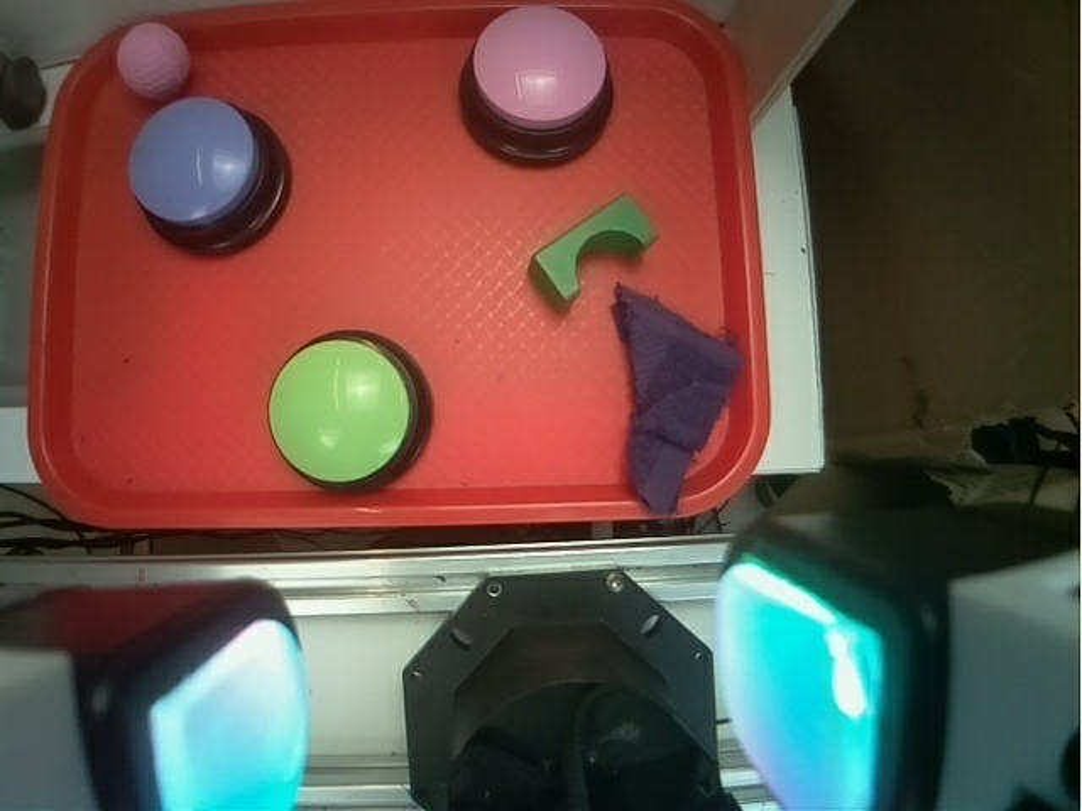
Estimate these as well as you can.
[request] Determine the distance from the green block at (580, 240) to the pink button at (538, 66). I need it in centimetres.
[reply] 9.6 centimetres
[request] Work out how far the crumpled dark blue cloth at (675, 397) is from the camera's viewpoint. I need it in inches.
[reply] 11.3 inches
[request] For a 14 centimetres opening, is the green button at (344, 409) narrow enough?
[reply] yes
